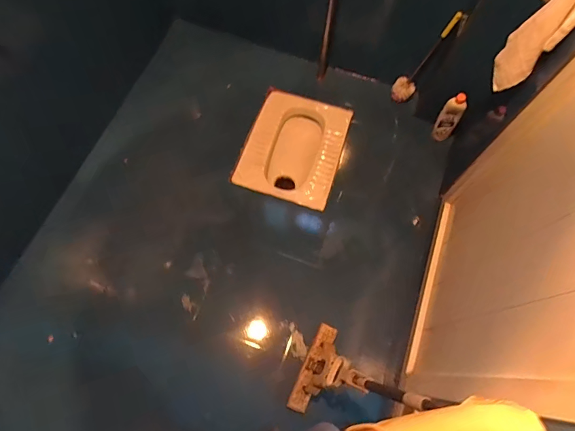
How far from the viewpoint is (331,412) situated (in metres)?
1.180

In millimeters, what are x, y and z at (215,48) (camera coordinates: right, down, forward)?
(-348, -803, 1857)

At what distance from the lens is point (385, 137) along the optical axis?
2180 millimetres

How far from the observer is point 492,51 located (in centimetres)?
135.0

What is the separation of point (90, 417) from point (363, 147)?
1821 millimetres

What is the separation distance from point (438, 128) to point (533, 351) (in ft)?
3.727

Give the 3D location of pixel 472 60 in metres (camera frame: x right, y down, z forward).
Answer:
(0.689, -0.577, 1.437)

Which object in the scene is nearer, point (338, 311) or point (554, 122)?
point (554, 122)

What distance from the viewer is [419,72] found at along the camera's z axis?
1.685 metres

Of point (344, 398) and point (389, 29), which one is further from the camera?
point (389, 29)

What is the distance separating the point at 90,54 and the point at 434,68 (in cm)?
170.0

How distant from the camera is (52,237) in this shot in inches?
56.39

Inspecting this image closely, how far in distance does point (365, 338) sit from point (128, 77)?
77.67 inches

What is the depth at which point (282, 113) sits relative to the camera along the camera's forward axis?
5.659 ft

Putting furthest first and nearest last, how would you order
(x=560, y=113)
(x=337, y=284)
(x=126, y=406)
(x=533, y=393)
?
(x=337, y=284) > (x=126, y=406) > (x=560, y=113) > (x=533, y=393)

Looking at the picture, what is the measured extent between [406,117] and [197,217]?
111.2 centimetres

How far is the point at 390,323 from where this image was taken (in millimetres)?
2187

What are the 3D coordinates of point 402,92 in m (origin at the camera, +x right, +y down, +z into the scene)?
(0.502, -0.540, 1.691)

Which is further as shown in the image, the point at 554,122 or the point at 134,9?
the point at 134,9

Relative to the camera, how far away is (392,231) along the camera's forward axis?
7.081 ft

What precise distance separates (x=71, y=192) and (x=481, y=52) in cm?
162.4

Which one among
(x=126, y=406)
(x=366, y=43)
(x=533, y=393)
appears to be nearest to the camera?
(x=533, y=393)

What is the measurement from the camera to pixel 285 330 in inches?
51.16
